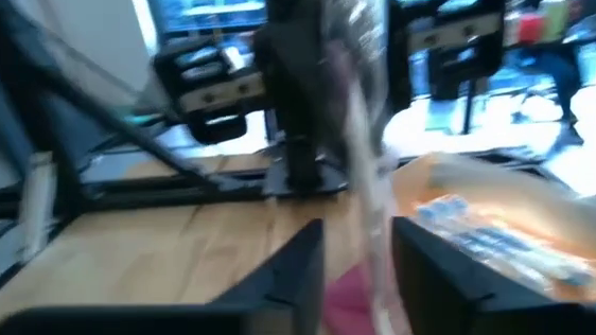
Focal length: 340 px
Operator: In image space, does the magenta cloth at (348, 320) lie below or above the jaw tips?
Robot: The magenta cloth at (348, 320) appears below the jaw tips in the image.
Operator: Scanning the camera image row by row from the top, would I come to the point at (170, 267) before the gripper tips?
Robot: No.
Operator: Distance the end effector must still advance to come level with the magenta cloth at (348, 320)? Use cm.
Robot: Roughly 15.2 cm.
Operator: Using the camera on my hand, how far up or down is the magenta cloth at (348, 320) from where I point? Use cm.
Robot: Roughly 18.7 cm down.
